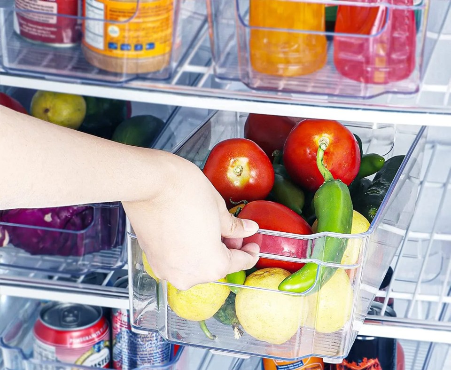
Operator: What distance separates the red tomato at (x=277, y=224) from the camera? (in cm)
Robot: About 79.5 cm from the camera.
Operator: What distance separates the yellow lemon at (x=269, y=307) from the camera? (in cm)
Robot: About 78.3 cm from the camera.
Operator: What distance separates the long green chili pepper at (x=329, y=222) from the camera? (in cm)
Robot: About 77.5 cm from the camera.
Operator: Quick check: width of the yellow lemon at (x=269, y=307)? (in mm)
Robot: My estimate is 56 mm.
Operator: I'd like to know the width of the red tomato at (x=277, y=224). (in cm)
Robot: Around 7.0 cm, I'd say.
